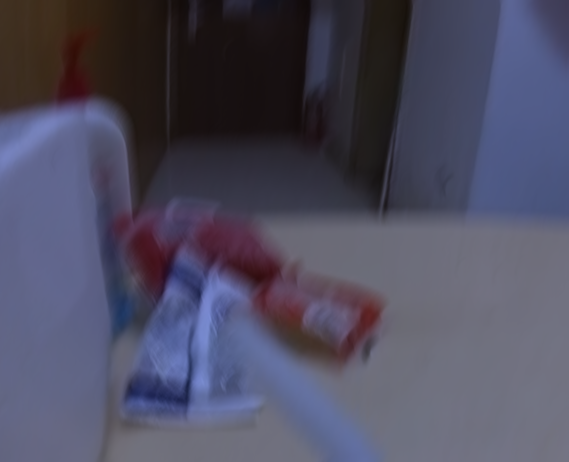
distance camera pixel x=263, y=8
3.788 m
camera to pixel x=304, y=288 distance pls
0.346 m
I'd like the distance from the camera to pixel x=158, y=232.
0.352 m
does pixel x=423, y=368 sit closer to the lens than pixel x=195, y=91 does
Yes
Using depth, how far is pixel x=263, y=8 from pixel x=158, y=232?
3.848 m
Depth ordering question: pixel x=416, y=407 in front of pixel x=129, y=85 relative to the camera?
Yes
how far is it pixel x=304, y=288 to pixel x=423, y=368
0.094 m
